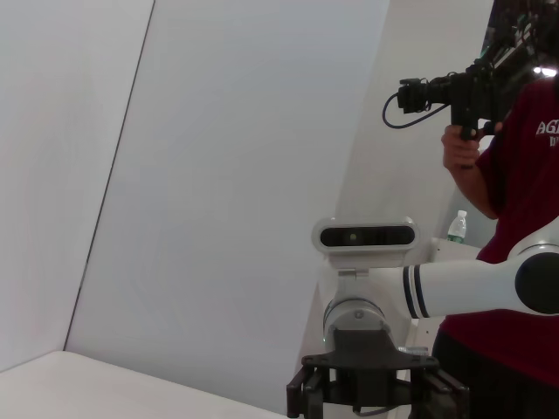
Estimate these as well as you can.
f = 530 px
How far from the camera would you say the red shirt at x=515, y=175 is in cm?
The camera is 109.8 cm from the red shirt at x=515, y=175.
How far from the camera would you say the point at x=42, y=239 is in cm?
The camera is 78.3 cm from the point at x=42, y=239.
How far from the camera would you say the point at x=202, y=63 is in cm?
The camera is 93.5 cm from the point at x=202, y=63.
